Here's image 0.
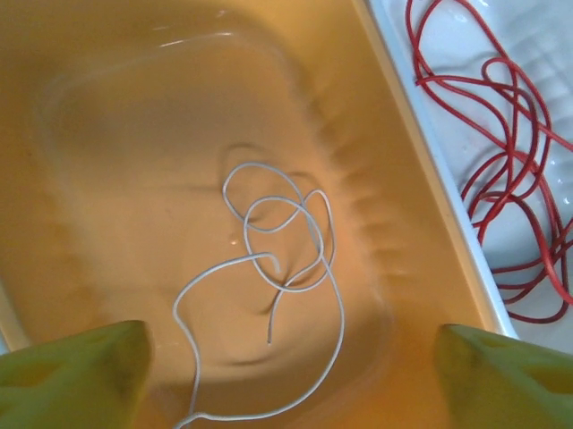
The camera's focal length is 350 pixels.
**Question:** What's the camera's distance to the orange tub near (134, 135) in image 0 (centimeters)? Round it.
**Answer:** around 17 cm

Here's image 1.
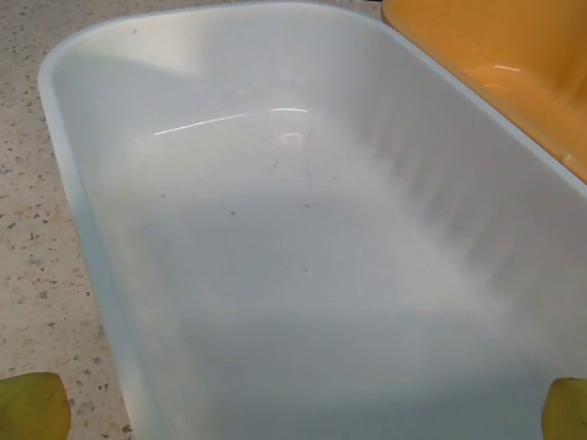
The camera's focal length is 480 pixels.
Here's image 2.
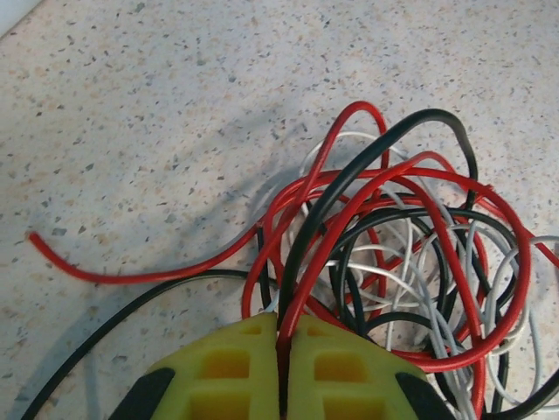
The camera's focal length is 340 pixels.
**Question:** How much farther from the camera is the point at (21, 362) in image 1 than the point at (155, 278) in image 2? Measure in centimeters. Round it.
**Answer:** 5 cm

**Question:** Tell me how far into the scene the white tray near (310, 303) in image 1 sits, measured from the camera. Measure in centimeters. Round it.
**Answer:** around 20 cm

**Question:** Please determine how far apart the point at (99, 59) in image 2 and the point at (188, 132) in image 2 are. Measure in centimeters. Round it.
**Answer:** around 6 cm

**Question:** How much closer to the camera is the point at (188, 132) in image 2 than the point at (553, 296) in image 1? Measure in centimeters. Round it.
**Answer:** 3 cm

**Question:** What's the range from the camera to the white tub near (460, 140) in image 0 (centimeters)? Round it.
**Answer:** around 23 cm

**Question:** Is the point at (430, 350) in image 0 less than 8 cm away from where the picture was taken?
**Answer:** no

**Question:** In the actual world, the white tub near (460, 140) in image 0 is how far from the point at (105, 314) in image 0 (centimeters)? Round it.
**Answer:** around 23 cm

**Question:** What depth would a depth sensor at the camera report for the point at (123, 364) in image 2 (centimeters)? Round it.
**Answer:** around 12 cm

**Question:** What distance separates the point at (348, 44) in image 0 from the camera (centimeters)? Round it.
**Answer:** around 16 cm

